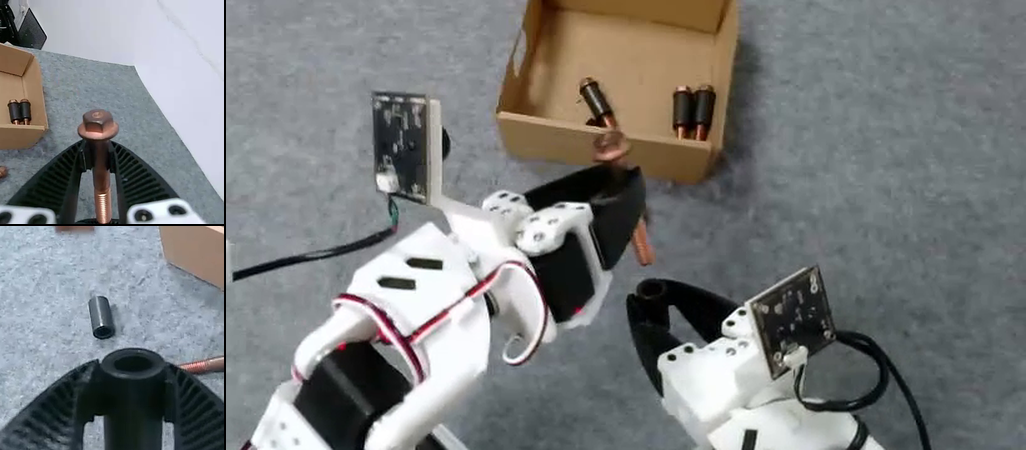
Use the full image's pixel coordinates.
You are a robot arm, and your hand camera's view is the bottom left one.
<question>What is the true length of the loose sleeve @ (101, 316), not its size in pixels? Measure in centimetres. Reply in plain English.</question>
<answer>The length of the loose sleeve @ (101, 316) is about 4 centimetres.</answer>
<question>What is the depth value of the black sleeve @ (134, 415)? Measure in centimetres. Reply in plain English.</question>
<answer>The distance from the camera to the black sleeve @ (134, 415) is 12 centimetres.</answer>
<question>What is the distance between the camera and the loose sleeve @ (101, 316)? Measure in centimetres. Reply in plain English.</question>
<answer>From where the picture was taken, the loose sleeve @ (101, 316) is about 31 centimetres away.</answer>
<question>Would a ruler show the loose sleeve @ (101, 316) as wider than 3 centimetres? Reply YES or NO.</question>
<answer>NO.</answer>
